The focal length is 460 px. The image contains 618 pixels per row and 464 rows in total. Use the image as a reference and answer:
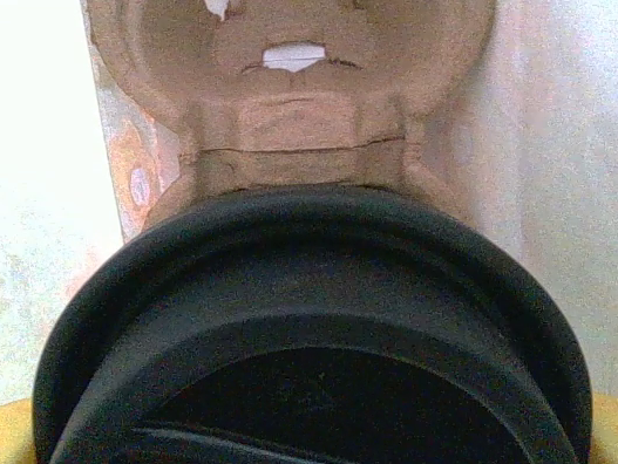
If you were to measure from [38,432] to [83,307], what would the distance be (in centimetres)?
2.2

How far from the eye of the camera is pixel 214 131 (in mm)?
105

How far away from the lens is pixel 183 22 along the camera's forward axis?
0.358ft

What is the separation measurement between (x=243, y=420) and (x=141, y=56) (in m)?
0.08

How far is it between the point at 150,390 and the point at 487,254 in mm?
50

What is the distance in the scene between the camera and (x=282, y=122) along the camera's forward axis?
0.10m

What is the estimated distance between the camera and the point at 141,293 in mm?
70

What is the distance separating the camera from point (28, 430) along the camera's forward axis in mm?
70

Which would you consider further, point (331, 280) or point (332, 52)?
point (332, 52)

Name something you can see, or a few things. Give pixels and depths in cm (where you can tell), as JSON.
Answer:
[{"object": "pulp carrier", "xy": [293, 79]}, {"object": "takeout coffee", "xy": [311, 301], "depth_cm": 5.8}]

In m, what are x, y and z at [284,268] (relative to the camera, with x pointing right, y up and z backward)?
(-0.003, -0.005, -0.065)

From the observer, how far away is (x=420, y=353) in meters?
0.06

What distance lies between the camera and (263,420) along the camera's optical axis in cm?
6.7

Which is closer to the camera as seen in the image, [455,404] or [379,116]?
[455,404]

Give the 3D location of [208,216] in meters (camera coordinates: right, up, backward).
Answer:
(-0.015, 0.002, -0.066)

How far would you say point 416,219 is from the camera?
66 millimetres
